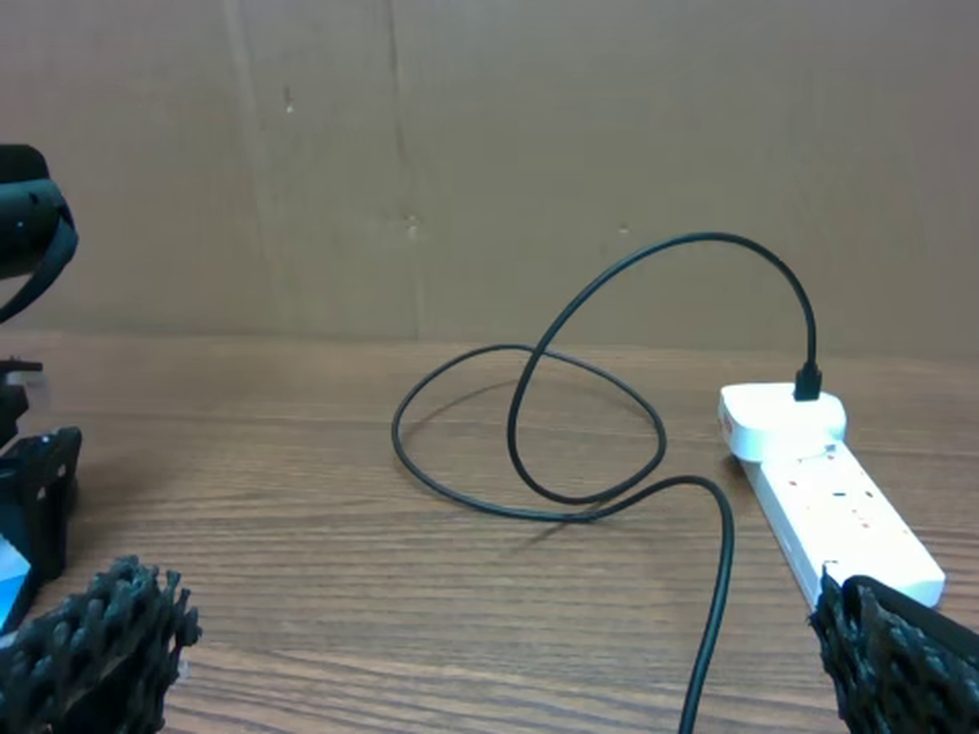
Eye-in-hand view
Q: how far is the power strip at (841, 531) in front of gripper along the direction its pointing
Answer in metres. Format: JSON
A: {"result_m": 0.209}
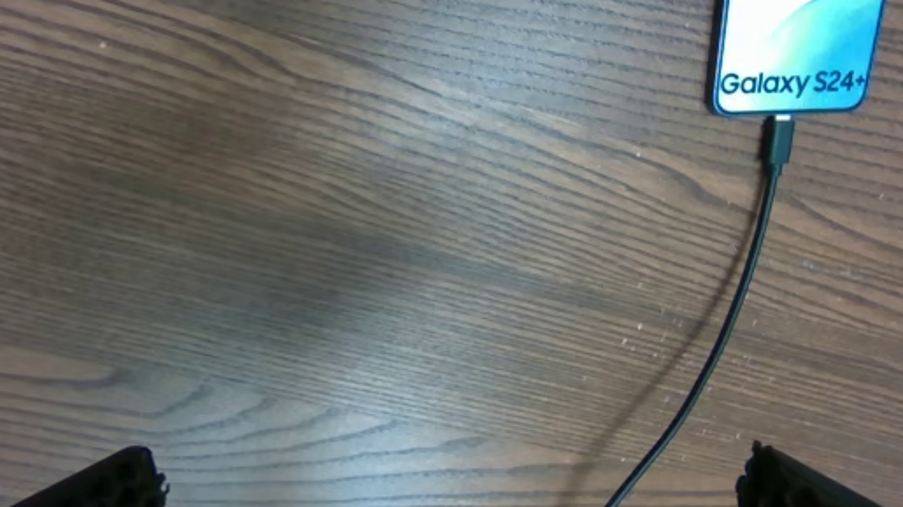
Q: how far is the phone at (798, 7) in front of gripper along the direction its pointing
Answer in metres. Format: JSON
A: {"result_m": 0.201}
